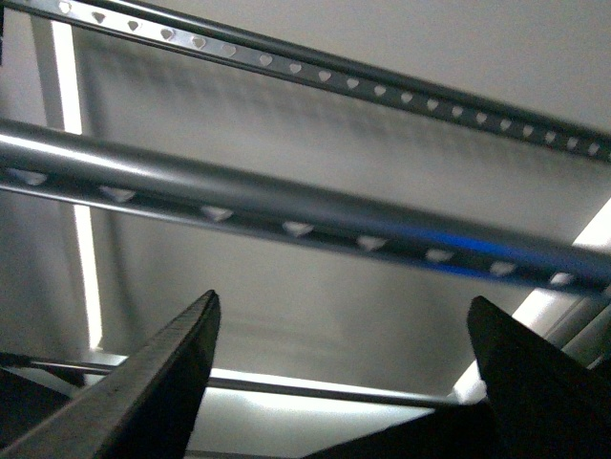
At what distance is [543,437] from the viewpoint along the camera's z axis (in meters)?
0.073

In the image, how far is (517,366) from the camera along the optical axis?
0.261 ft

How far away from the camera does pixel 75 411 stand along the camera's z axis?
0.195 feet

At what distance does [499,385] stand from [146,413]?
0.242 feet

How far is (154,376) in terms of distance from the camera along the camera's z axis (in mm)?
67

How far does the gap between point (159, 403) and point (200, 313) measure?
0.071ft

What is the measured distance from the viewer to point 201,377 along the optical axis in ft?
0.285

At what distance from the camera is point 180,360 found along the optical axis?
0.074m

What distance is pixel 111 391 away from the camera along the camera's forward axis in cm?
6.3

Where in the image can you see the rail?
[285, 206]

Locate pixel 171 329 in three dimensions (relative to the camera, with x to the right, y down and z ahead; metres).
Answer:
(-0.028, 0.020, 0.080)

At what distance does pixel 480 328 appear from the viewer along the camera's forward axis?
93 millimetres

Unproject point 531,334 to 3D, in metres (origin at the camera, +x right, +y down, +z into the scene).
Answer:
(0.049, 0.022, 0.082)
